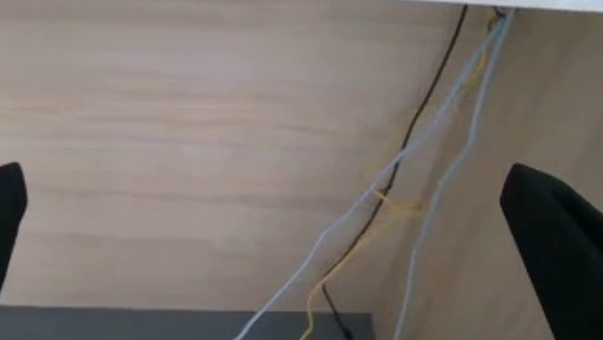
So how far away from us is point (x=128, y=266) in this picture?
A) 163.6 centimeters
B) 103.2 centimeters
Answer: B)
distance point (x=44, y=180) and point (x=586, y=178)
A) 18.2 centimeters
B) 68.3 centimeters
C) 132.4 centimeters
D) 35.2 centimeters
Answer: B)
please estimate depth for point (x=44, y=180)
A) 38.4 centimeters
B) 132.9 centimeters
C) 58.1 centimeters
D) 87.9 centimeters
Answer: D)
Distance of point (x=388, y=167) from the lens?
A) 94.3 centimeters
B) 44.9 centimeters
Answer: A)
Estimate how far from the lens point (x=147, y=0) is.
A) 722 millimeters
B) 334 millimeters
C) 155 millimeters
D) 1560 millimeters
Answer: A)
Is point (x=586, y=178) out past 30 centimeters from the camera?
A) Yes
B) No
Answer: A)
